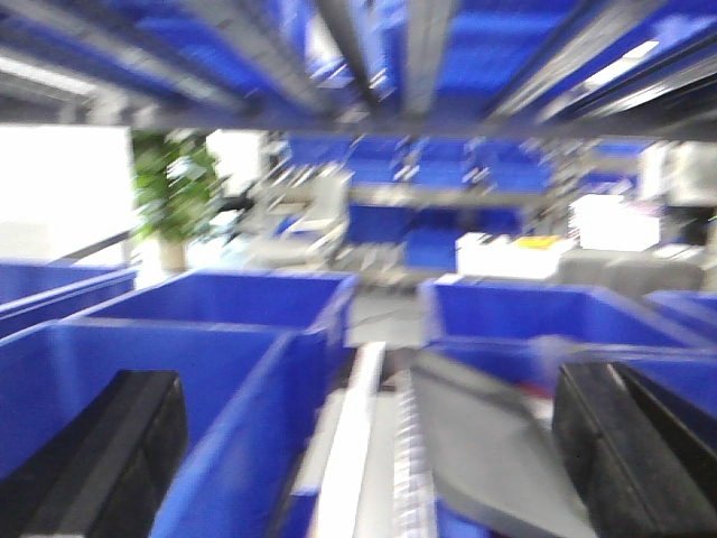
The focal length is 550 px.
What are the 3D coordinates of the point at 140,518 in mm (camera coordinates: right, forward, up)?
(-39, 100, -48)

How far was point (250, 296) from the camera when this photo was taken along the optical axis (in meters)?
1.090

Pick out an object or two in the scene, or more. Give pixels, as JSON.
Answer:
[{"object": "rail", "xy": [359, 448]}, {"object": "white box", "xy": [511, 252]}, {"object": "potted plant", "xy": [174, 189]}]

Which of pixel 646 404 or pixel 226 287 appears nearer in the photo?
pixel 646 404

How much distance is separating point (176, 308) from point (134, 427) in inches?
38.57

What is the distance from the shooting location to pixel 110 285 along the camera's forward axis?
110.7cm

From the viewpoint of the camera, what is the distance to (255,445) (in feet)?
1.776

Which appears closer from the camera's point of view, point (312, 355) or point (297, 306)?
point (312, 355)

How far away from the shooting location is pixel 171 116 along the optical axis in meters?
1.093

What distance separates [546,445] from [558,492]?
0.079 meters

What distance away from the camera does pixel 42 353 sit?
2.278 feet

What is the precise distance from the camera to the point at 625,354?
0.708 m

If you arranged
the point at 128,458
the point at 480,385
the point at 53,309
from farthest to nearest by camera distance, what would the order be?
1. the point at 53,309
2. the point at 480,385
3. the point at 128,458

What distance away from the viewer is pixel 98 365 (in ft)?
2.366

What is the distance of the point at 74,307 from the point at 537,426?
81.0cm

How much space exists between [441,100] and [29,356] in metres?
0.704

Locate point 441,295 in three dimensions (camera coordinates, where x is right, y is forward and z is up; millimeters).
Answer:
(159, 1046, -84)

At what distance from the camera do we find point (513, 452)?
23.11 inches
